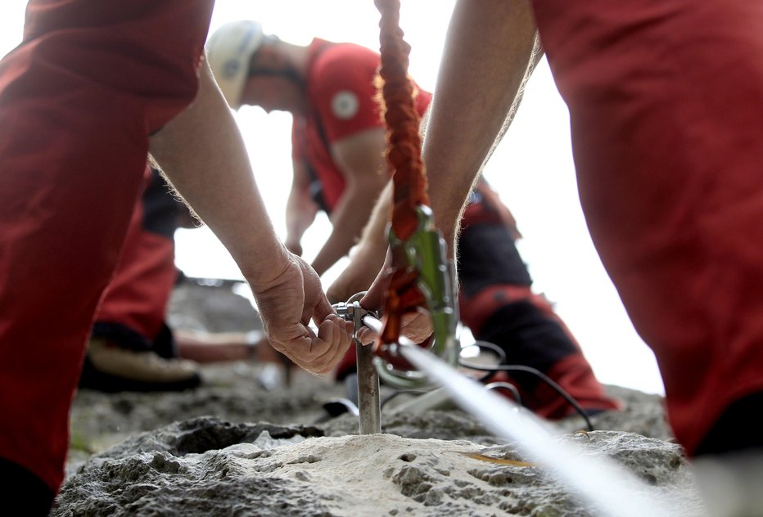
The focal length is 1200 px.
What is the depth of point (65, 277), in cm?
113.3
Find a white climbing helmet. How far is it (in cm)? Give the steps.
Pixel: (233, 56)
Edge pixels: (227, 102), (240, 20)
Size in the image = √((240 − 227)² + (102 − 20)²) = 83 px
True size ≈ 16.8 cm
Depth = focal length × true size / size in the image = 1200 × 16.8 / 83 = 242.9 cm
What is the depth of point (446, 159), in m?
1.288
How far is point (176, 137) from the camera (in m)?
1.245
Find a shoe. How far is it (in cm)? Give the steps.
Pixel: (134, 370)
Edge pixels: (83, 365), (200, 377)
Size in the image = √((200 − 83)² + (377 − 365)²) = 118 px
True size ≈ 23.9 cm
Depth = focal length × true size / size in the image = 1200 × 23.9 / 118 = 243.1 cm
